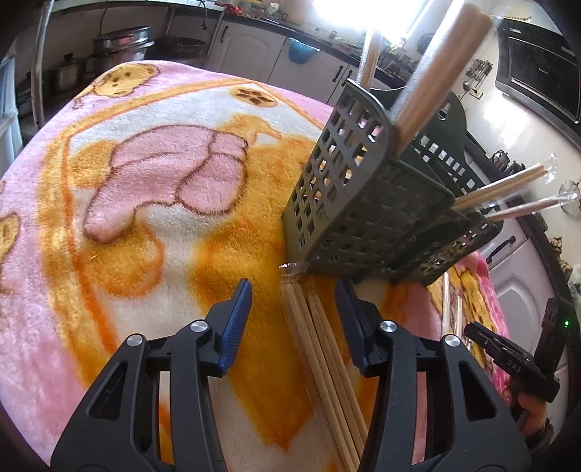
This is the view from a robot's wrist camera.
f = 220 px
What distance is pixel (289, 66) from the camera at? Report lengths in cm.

~109.6cm

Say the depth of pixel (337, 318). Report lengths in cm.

~14.9cm

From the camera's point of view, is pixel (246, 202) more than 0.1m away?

Yes

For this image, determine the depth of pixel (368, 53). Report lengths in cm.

~10.1cm

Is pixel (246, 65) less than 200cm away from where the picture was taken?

Yes

